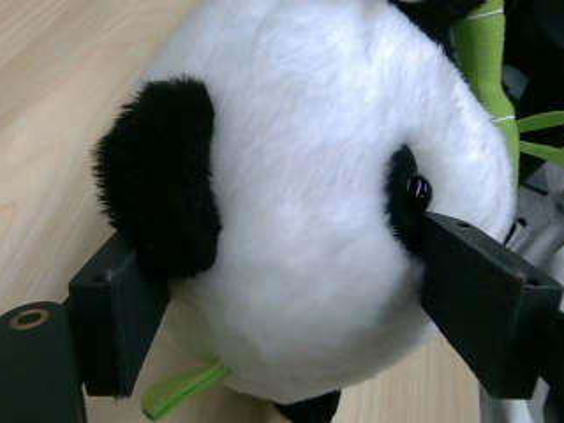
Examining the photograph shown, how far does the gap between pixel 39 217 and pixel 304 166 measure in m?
0.137

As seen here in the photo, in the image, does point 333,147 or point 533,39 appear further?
point 533,39

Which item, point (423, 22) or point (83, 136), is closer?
point (423, 22)

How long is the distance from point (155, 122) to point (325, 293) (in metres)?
0.056

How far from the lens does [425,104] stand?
101mm

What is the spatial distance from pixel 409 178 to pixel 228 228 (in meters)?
0.049

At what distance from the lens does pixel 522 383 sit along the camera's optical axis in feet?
0.218

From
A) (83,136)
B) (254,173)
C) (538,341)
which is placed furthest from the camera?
(83,136)

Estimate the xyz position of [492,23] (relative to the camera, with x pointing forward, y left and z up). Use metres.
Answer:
(0.123, -0.066, 0.059)

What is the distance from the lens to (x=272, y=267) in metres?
0.093

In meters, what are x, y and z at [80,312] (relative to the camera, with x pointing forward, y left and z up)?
(0.067, 0.037, -0.018)

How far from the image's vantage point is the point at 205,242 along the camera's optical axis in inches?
3.56

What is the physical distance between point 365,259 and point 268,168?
0.033m

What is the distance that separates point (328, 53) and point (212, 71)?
29mm

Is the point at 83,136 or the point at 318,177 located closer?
the point at 318,177

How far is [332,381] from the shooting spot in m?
0.107

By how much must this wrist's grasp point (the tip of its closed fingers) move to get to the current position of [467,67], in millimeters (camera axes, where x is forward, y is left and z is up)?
(15, -58, 55)

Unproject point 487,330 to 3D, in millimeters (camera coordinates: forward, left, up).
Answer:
(70, -37, -21)

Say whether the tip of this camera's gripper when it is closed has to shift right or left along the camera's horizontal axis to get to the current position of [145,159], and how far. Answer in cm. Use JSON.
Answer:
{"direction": "left", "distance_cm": 3.1}

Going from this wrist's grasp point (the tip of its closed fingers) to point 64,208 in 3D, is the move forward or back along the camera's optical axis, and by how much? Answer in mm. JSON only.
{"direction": "forward", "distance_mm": 57}

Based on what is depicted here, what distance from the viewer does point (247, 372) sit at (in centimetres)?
10.3

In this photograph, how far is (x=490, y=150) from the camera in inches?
4.36

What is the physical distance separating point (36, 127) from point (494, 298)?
0.689ft

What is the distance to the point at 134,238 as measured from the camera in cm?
7.9

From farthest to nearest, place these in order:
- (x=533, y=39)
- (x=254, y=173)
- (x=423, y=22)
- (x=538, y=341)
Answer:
(x=533, y=39)
(x=423, y=22)
(x=254, y=173)
(x=538, y=341)

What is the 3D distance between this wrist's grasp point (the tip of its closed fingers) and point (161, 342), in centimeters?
8.1

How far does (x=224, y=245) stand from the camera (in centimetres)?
9.3
